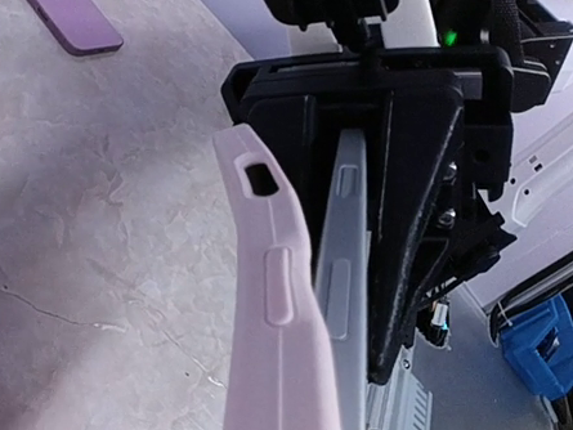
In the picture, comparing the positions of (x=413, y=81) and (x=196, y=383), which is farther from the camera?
(x=196, y=383)

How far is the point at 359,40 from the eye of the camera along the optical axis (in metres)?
0.134

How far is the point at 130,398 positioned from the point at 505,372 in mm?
629

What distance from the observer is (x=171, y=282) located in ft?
0.919

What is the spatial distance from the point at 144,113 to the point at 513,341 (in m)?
0.653

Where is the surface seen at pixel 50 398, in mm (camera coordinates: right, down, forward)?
(-110, 83, 179)

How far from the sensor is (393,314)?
0.103m

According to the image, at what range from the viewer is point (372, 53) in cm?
14.0

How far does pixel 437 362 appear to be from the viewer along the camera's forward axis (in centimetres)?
48.1

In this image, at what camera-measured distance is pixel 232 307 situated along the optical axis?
307 millimetres

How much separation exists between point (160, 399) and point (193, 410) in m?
0.021

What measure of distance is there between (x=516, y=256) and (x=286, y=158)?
68.0 cm

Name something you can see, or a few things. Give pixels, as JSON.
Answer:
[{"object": "grey-edged phone", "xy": [345, 289]}]

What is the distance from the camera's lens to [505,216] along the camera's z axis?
0.462 m

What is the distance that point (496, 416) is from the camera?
523 mm

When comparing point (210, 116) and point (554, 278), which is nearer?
point (210, 116)

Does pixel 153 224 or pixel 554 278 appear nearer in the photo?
pixel 153 224

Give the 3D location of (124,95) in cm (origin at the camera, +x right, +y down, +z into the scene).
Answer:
(-13.3, -9.7, 34.9)
